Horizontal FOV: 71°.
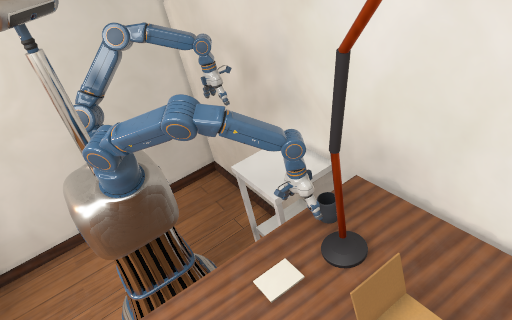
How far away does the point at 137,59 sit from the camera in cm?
231.9

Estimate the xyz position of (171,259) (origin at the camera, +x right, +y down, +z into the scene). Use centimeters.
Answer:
(-35.0, 41.3, 148.8)

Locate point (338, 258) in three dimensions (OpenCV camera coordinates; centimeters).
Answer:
(23.6, 28.2, 102.7)

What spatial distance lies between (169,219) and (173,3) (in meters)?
1.41

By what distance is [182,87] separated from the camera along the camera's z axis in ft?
8.41

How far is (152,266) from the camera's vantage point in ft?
4.75

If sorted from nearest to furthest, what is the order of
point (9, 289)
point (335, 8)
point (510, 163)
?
1. point (510, 163)
2. point (335, 8)
3. point (9, 289)

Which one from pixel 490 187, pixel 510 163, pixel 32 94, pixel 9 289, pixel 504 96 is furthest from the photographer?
pixel 9 289

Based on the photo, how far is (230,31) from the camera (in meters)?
1.73

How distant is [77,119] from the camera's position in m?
1.20

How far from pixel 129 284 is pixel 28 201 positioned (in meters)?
1.25

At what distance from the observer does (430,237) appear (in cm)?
104.3

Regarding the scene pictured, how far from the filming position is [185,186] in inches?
112.93

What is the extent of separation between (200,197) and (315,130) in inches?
56.39

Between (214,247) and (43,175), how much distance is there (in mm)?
1169

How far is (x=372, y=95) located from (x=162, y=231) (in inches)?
35.52

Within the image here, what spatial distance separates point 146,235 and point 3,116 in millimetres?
1343

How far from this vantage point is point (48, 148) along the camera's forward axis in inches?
87.37

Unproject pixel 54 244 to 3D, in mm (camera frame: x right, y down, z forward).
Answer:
(-1384, 581, 2465)

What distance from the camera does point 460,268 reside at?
0.94 meters

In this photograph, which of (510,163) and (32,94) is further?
(32,94)

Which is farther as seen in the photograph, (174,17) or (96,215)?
(174,17)

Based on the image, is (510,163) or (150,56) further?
(150,56)
